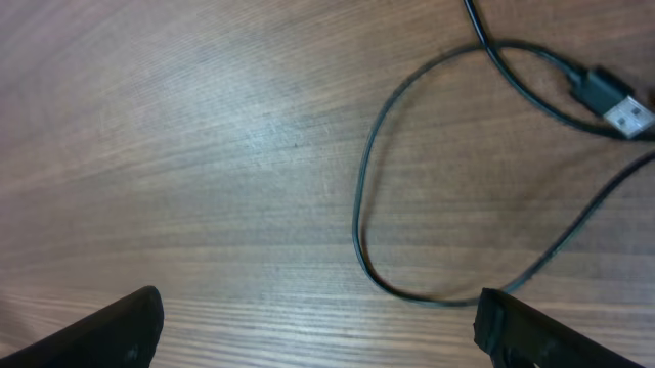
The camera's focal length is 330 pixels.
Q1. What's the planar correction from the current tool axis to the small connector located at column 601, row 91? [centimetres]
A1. right by 11.1, up by 5.0

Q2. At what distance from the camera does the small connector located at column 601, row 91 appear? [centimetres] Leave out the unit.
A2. 13.2

